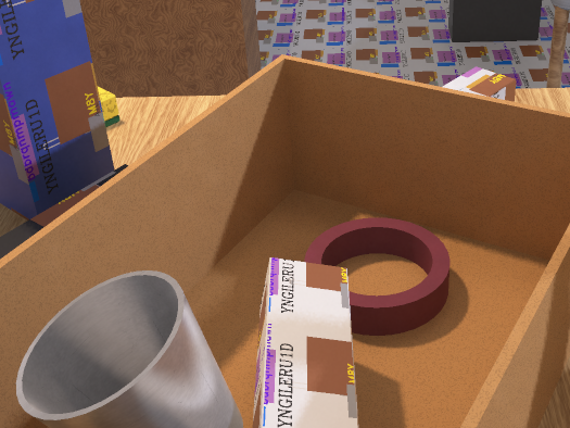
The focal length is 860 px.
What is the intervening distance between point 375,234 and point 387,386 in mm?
133

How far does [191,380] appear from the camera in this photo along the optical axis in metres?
0.39

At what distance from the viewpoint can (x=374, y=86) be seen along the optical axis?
0.61m

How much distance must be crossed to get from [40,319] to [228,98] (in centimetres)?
19.9

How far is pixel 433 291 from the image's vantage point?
1.825 ft

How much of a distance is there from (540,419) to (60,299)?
283 millimetres

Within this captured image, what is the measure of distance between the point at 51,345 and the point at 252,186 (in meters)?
0.26

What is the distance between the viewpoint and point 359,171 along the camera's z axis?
2.171ft

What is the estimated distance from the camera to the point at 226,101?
1.940 feet

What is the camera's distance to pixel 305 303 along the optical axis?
1.587 feet

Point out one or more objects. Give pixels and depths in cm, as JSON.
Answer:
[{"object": "cup", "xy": [109, 355], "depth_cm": 43.9}, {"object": "box", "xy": [21, 68], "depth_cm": 62.6}]

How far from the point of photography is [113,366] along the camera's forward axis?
1.448 feet

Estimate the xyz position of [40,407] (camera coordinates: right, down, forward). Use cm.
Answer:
(-10.8, 8.6, 39.3)

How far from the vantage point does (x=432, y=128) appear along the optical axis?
605mm

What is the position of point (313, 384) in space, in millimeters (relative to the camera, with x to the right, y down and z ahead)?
(14, 85, 432)
